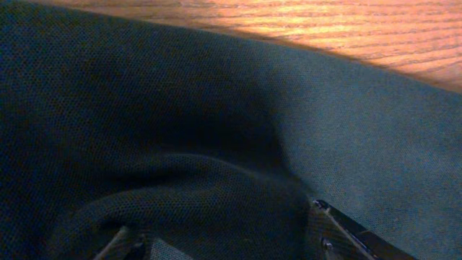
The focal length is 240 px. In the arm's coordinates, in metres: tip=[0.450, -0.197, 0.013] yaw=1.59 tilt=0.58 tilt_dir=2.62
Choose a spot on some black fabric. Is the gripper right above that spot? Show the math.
Black fabric: at (182, 130)
Going straight down, the gripper lands at: (230, 213)
Error right in the picture ≈ -0.018 m
Error up in the picture ≈ 0.033 m
Picture right, in the arm's axes = (cos(yaw), sin(yaw)) = (cos(1.59), sin(1.59)) = (-0.019, 1.000)
Picture up, in the arm's axes = (-sin(yaw), cos(yaw)) = (-1.000, -0.019)
Move = error right × picture right + error up × picture up = -0.018 × (-0.019, 1.000) + 0.033 × (-1.000, -0.019) = (-0.033, -0.019) m
Target = tip + move = (0.450, -0.197) + (-0.033, -0.019) = (0.417, -0.216) m
Length of the move = √((-0.033)² + (-0.019)²) = 0.038 m
Lined up (within 0.02 m)? 0.038 ≥ 0.02, so no
